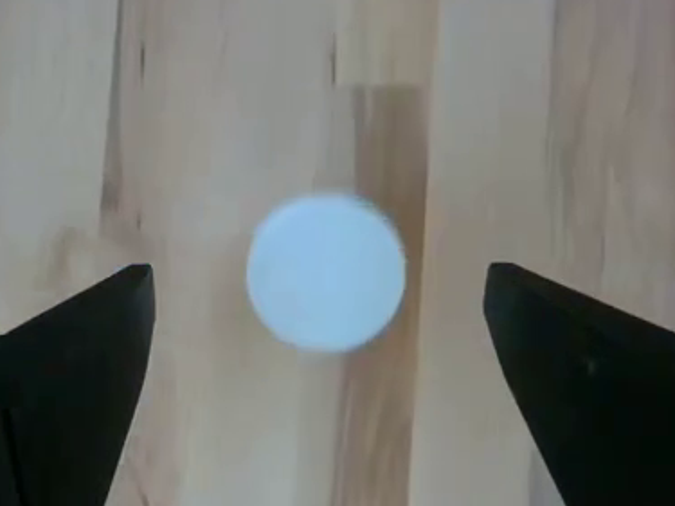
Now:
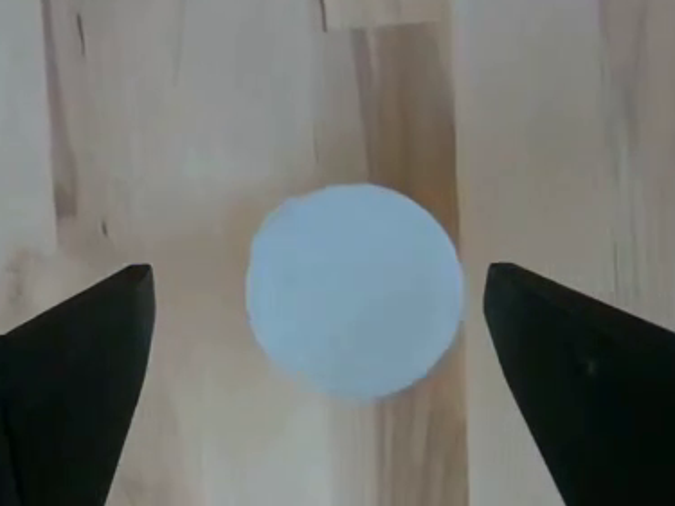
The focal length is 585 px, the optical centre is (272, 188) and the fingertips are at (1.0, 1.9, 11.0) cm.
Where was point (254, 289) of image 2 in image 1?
[254, 275]
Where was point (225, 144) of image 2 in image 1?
[243, 166]
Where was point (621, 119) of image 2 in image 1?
[560, 189]
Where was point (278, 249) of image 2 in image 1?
[275, 237]
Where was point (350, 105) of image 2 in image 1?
[346, 145]
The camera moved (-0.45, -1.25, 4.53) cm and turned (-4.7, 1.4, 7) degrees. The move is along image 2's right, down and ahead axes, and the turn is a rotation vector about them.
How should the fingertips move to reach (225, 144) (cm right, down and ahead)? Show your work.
Match in image 1: (243, 166)
Lens distortion: small
Corrected for the turn = (243, 166) rotated by (4.7, -1.4, -7) degrees = (223, 122)
Shift in y = 122 - 144 = -22 px
Pixels from centre = 122 - 188 = -66 px
Depth = (focal length * move down - pixels from centre * move ahead) / shift = (585 * (-1.25) - (-66) * 4.53) / (-22) = (-731.25 - (-298.98)) / (-22) = -432.27 / (-22) = 19.6 cm
Right of the camera = (x - centre x) * depth / focal length = (225 - 272) * 19.6 / 585 = -1.6 cm
Down from the camera = (y - centre y) * depth / focal length = (144 - 188) * 19.6 / 585 = -1.5 cm
Offset = (right, down, depth) - fingertips = (-1.6, -1.5, 19.6) - (1.0, 1.9, 11.0) = (-2.6, -3.4, 8.6) cm
Between the fingers? no
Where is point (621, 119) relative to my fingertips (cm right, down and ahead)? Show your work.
Match in image 1: (560, 189)
Lens distortion: small
Corrected for the turn = (560, 189) rotated by (4.7, -1.4, -7) degrees = (539, 107)
Shift in x = 539 - 621 = -82 px
Pixels from centre = 539 - 272 = 267 px
Depth = (focal length * move right - pixels from centre * move ahead) / shift = (585 * (-0.45) - 267 * 4.53) / (-82) = (-263.25 - 1209.51) / (-82) = -1472.76 / (-82) = 18.0 cm
Right of the camera = (x - centre x) * depth / focal length = (621 - 272) * 18.0 / 585 = 10.7 cm
Down from the camera = (y - centre y) * depth / focal length = (119 - 188) * 18.0 / 585 = -2.1 cm
Offset = (right, down, depth) - fingertips = (10.7, -2.1, 18.0) - (1.0, 1.9, 11.0) = (9.7, -4.0, 7.0) cm
Between the fingers? no
